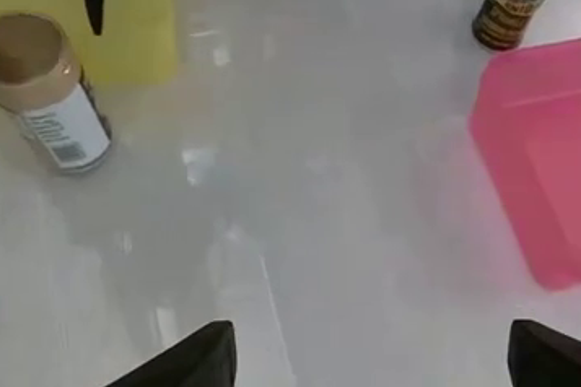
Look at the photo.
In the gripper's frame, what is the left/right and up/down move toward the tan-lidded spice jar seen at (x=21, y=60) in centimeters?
19.3 cm left and 5.3 cm up.
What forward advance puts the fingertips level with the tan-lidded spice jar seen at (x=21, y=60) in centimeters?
About 23.7 cm.
